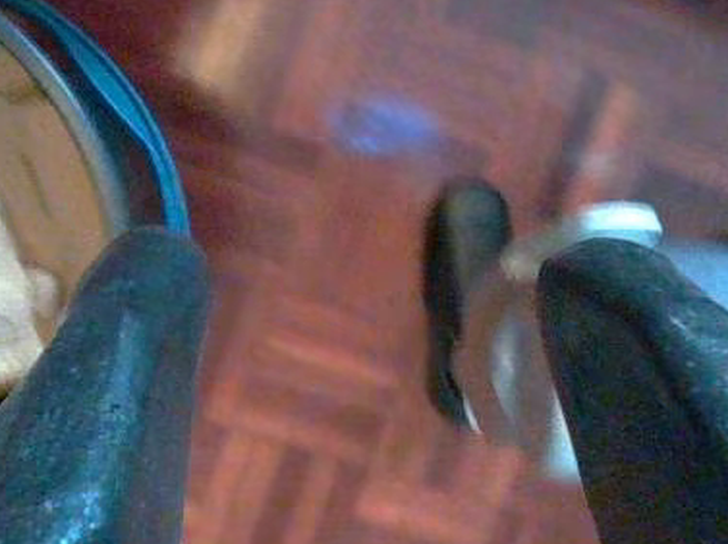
Q1. Can you tell how far the point at <678, 43> is from the camera in cm? Number only.
A1. 62.3

Q2. Need depth of the point at <45, 247> from the camera. Answer in cm. Number only.
A2. 43.9

Q3. Could you figure out which of the point at <76, 323> and the point at <445, 278> is farther away?
A3. point at <445, 278>

Q4. If you measured straight from the point at <605, 305> to the point at <45, 247> with a ruler, what would you get in cm? Number only.
A4. 41.2

Q5. Looking at this photo, what's the depth of the point at <311, 388> in cm? Number only.
A5. 66.4

